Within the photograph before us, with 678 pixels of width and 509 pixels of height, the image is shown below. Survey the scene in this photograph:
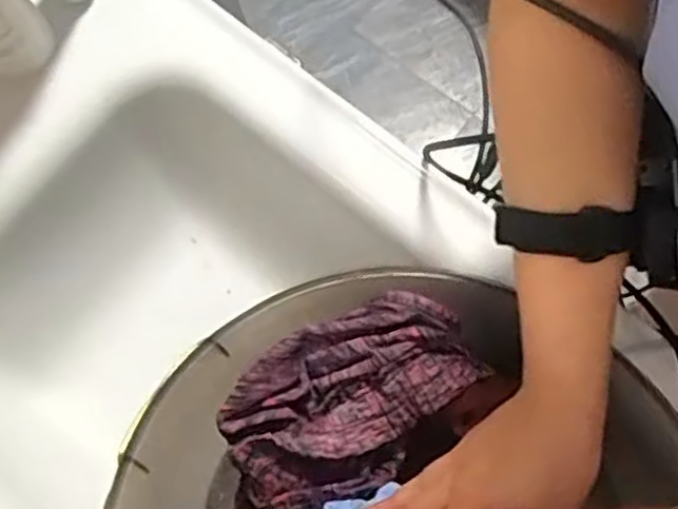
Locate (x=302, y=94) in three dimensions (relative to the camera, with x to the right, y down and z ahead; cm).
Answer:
(-3.1, -13.5, 63.5)

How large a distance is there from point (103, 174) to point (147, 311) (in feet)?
0.430

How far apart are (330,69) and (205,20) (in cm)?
90.1

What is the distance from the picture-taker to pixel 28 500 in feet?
2.005

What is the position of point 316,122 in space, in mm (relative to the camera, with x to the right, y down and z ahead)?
(-19, -112, 640)

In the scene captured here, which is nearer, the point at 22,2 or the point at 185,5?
the point at 22,2

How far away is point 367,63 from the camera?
1512 millimetres

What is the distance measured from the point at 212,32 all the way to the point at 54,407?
348mm

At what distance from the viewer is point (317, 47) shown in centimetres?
153.2

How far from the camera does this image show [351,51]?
151.8 centimetres

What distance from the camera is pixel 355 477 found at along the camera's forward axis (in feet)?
1.765

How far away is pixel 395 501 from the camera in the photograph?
0.476 metres

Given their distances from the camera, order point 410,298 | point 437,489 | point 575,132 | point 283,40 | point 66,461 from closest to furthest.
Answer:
point 575,132, point 437,489, point 410,298, point 66,461, point 283,40

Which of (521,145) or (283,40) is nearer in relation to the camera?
(521,145)

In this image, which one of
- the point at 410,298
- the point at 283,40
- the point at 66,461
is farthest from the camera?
the point at 283,40

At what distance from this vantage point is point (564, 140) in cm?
36.2

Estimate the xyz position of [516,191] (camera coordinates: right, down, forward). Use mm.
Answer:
(89, -32, 379)

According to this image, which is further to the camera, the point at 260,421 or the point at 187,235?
the point at 187,235

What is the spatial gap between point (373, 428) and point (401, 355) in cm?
5.4

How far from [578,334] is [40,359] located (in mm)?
468

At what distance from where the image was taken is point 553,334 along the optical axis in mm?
379

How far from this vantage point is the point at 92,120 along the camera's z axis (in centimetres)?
61.5
